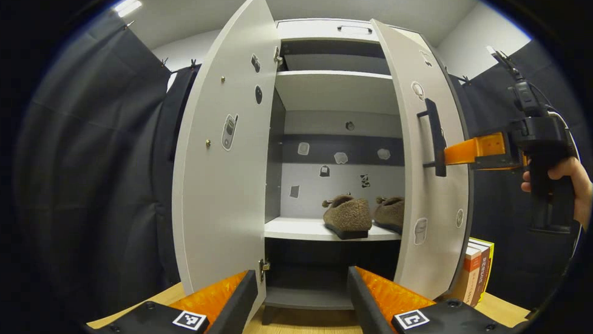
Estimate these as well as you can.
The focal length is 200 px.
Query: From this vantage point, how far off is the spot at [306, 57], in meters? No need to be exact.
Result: Roughly 0.61m from the viewpoint.
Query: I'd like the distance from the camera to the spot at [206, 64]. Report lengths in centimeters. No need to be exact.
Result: Maybe 19cm.
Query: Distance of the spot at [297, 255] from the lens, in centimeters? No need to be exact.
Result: Estimated at 64cm.
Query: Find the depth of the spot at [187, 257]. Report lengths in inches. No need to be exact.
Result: 6in.
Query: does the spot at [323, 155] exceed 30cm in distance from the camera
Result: Yes.
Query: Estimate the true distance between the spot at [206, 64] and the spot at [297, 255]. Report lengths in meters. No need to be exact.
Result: Approximately 0.69m.
